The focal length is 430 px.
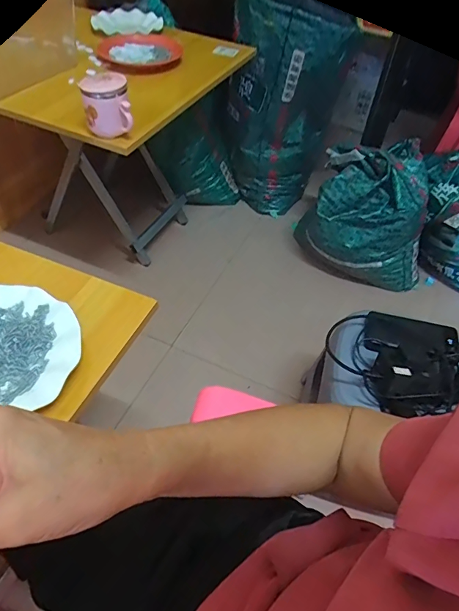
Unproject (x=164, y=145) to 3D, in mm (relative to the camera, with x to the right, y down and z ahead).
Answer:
(-189, -466, 1247)

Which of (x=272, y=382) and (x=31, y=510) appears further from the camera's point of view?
(x=272, y=382)

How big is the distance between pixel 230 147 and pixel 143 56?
0.425 meters

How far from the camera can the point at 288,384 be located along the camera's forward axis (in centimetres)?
100.4

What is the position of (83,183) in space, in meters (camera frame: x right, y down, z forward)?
(-0.372, -0.312, 1.096)

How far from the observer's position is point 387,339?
2.280 feet

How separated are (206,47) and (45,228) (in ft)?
2.174

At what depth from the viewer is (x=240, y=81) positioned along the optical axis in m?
1.222

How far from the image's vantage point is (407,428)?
0.303 meters

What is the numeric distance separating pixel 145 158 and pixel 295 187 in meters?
0.470

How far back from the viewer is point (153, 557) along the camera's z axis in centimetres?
41.9

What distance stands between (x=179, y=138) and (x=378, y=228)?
628mm

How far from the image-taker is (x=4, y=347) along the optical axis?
1.481ft

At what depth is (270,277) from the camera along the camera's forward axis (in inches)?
51.33

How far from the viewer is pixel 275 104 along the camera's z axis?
3.925 ft

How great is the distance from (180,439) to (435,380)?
479 millimetres

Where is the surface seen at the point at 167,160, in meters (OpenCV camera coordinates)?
(-0.184, -0.433, 1.275)

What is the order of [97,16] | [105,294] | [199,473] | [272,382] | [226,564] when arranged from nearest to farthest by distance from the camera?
1. [199,473]
2. [226,564]
3. [105,294]
4. [272,382]
5. [97,16]

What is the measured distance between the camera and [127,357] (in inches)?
42.55

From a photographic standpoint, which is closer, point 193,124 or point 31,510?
point 31,510

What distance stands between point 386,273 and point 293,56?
2.034 ft

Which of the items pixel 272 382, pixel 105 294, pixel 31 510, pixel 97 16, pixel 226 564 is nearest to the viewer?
pixel 31 510

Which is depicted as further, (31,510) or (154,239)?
(154,239)
